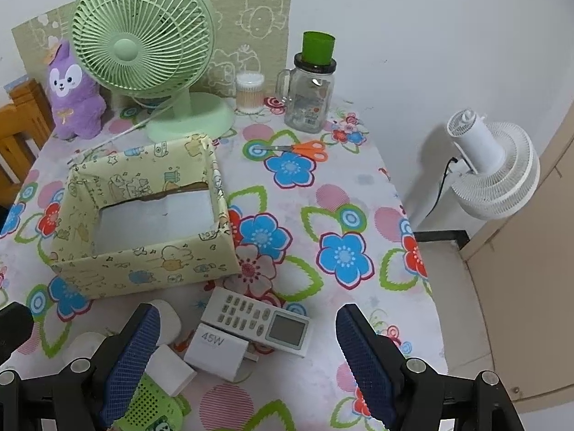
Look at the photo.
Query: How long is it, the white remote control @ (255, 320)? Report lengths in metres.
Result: about 0.120 metres
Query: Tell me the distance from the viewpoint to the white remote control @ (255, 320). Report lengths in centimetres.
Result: about 29.6 centimetres
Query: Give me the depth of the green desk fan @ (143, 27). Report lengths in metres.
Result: about 0.252 metres
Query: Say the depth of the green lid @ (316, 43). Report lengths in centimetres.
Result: about 35.7 centimetres
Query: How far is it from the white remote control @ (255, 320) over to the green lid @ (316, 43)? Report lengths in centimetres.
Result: about 40.8 centimetres
